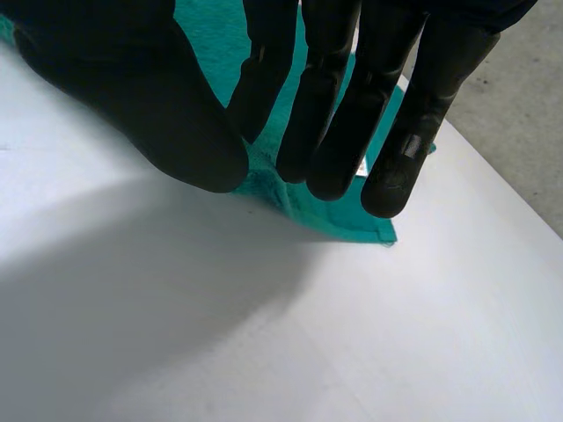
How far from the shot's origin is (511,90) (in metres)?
0.53

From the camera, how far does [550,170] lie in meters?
0.54

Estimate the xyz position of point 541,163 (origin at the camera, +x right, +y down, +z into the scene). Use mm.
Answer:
(413, -69, 539)

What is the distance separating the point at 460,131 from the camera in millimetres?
588

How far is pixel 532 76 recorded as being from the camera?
51.1 cm

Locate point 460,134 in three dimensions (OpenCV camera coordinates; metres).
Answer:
(0.308, -0.125, 0.582)

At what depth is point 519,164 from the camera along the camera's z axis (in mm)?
556

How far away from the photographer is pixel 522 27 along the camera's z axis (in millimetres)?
500

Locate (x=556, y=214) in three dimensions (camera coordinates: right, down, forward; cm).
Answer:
(44.5, 1.1, 55.0)

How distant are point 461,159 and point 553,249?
0.18 metres

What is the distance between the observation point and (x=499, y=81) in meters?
0.54

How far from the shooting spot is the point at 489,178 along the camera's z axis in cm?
53.9

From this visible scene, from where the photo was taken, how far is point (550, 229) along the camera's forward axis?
1.753 ft
